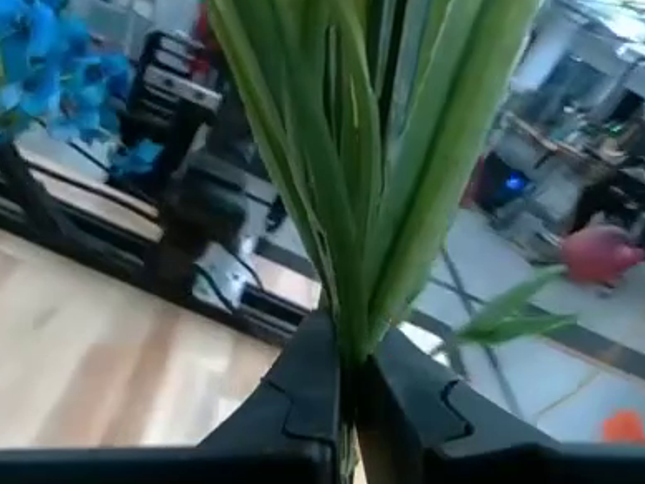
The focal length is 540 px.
How far away from the viewer does the spot at pixel [574, 297] sit? Roughly is fine. 4.5 m.
How far back from the lens is the spot at pixel [203, 357]? Roughly is fine. 0.6 m.
Is the spot at pixel [634, 77] more distant from the camera than 10 m? Yes or no? No.
Can you see whether the spot at pixel [622, 68] or the spot at pixel [468, 35] is farther from the camera? The spot at pixel [622, 68].
